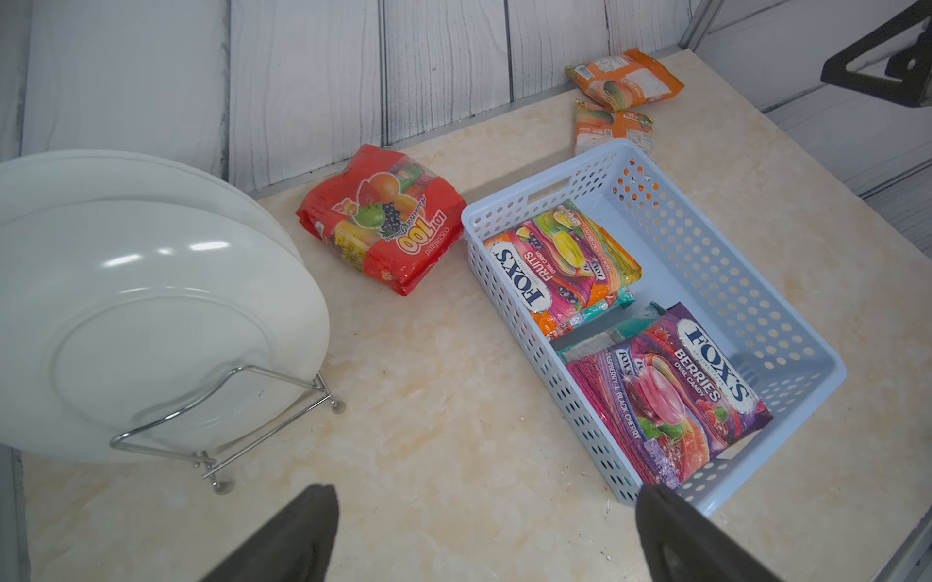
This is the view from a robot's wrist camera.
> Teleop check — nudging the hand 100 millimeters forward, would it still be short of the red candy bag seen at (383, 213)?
Yes.
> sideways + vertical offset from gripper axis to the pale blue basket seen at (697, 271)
Right 269 millimeters, then down 55 millimeters.
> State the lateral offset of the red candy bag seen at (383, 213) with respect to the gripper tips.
Left 107 millimeters.
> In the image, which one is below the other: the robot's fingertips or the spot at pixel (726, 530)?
The spot at pixel (726, 530).
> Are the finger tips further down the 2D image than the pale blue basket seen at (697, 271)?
Yes.
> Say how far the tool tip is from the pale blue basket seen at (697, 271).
416 millimeters.
